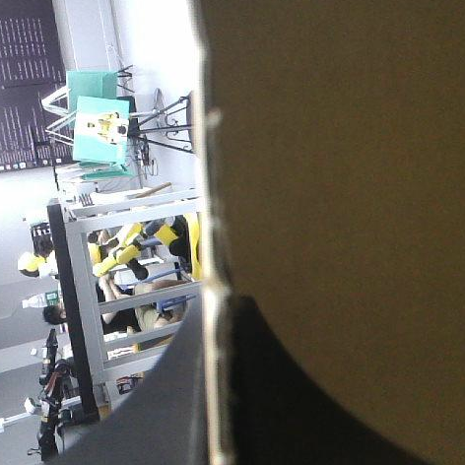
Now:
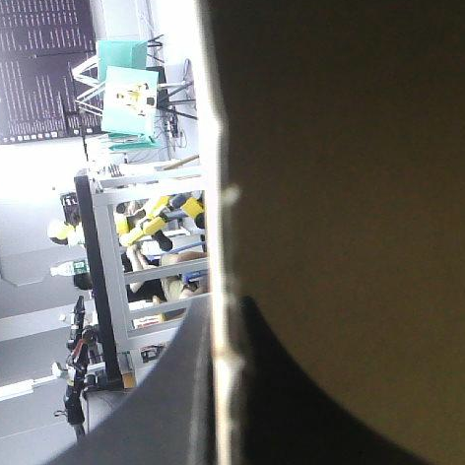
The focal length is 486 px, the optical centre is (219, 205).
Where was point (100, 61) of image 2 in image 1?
[71, 91]
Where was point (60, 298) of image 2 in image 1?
[30, 332]
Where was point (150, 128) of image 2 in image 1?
[121, 156]
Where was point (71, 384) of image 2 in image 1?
[45, 420]
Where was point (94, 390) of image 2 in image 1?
[69, 425]
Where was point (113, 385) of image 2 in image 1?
[89, 419]
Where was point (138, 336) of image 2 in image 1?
[114, 367]
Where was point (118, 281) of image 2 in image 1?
[93, 311]
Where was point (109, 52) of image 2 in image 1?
[79, 83]
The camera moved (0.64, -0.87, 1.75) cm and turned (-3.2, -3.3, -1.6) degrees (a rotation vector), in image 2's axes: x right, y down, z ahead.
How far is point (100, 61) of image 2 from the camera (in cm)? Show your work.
Match in image 1: (71, 91)
Lens distortion: small
Without the rotation = (71, 91) rotated by (3.2, 3.3, 1.6) degrees = (103, 60)
Parallax in x = 103 - 100 = 3 px, too small to triangulate
Depth by eye ≈ 346.8 cm
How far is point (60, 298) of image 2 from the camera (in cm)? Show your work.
Match in image 1: (30, 332)
Lens distortion: small
Without the rotation = (30, 332) rotated by (3.2, 3.3, 1.6) degrees = (61, 296)
Parallax in y = 296 - 298 = -2 px, too small to triangulate
Depth by eye ≈ 637.6 cm
